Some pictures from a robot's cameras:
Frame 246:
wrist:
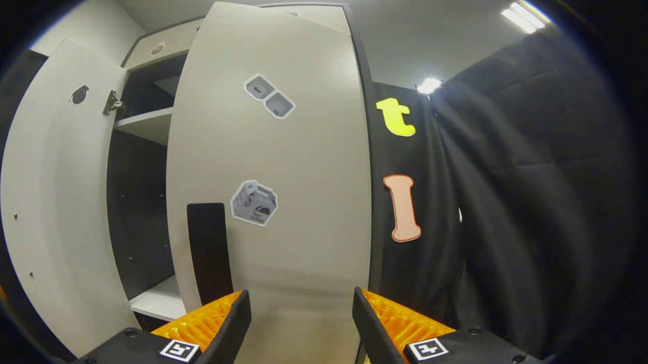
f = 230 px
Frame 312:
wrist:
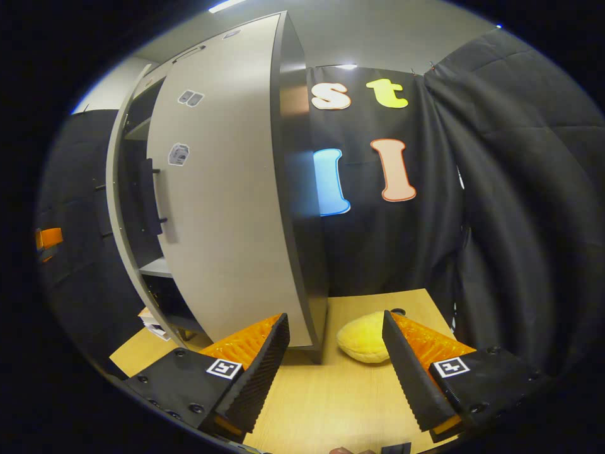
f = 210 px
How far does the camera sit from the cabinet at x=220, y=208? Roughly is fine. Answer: 301 mm
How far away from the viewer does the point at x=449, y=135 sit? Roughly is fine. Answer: 668 mm
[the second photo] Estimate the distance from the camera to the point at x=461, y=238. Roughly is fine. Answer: 720 mm
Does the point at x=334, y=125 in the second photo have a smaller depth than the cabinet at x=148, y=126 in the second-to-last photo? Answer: Nope
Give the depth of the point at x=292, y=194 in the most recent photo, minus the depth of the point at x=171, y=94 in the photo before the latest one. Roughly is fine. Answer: -134 mm
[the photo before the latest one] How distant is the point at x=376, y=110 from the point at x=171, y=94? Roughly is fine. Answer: 536 mm
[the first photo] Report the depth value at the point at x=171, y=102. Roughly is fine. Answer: 478 mm
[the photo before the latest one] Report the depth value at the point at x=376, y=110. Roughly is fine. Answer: 319 mm
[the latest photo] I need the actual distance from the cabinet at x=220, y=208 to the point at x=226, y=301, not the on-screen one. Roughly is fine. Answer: 198 mm
